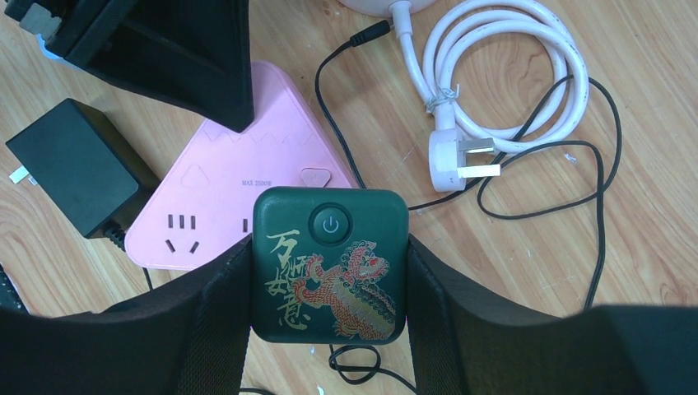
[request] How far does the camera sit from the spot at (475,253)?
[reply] approximately 0.225 m
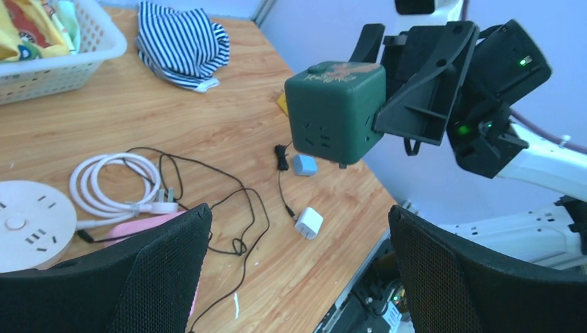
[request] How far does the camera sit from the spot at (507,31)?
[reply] approximately 0.278 m
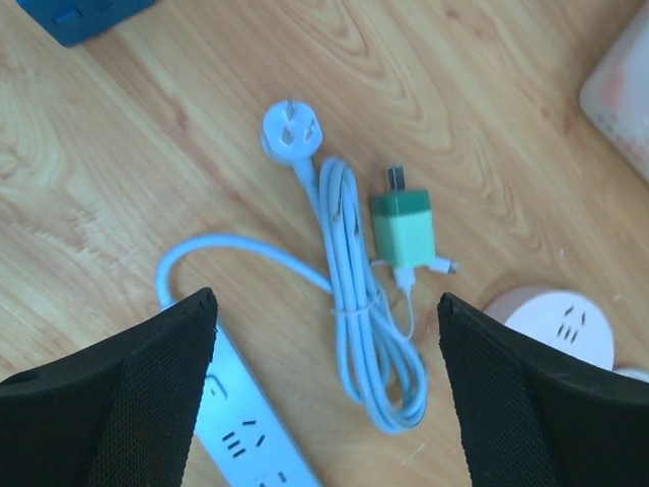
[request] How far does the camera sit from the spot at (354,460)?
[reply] approximately 0.302 m
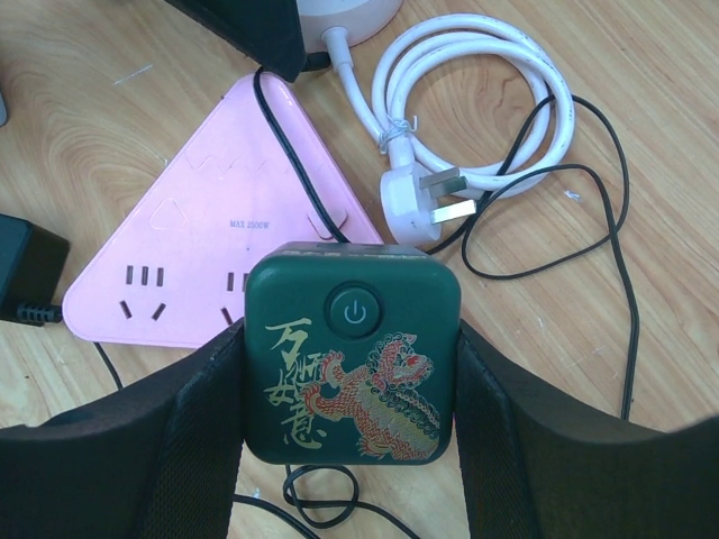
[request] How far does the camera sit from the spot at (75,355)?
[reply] approximately 0.227 m
